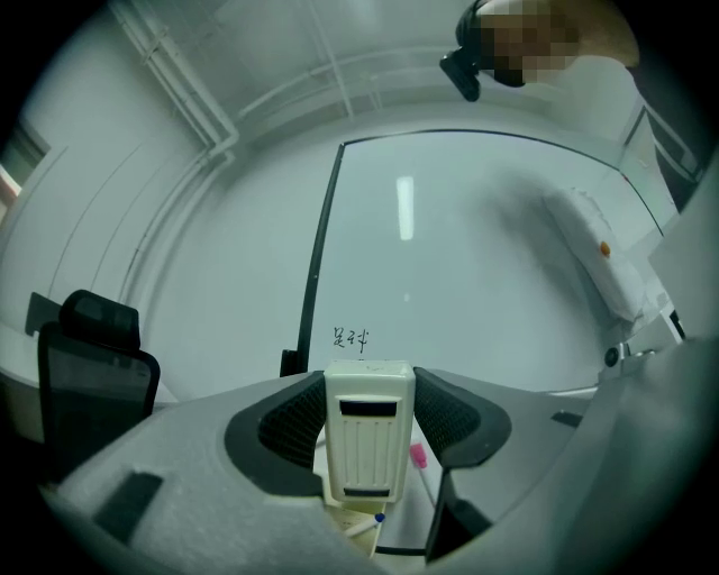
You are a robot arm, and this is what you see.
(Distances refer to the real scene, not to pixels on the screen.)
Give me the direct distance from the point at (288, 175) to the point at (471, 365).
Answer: 59.2 inches
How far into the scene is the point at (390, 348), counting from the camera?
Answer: 7.8 inches
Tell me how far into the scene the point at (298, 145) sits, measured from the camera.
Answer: 53.6 inches
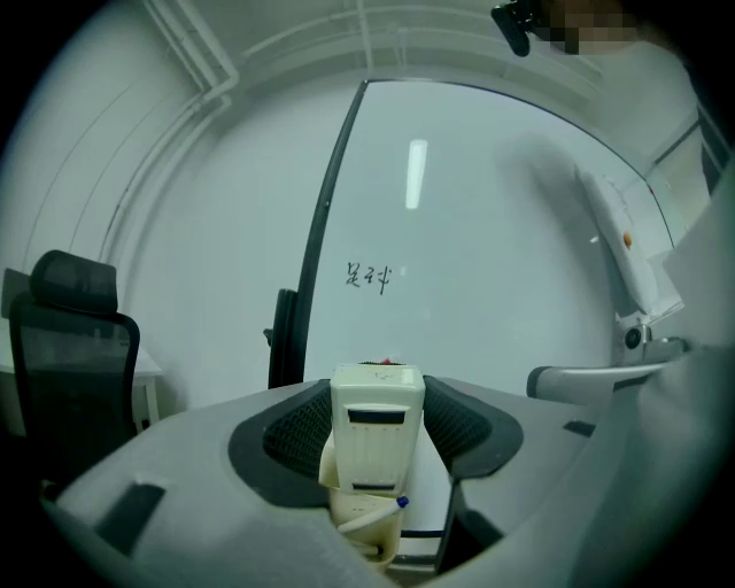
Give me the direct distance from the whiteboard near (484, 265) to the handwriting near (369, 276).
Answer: 4.9 inches
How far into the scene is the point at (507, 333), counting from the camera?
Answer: 6.0 inches
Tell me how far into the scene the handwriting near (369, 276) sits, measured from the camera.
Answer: 7.1 inches
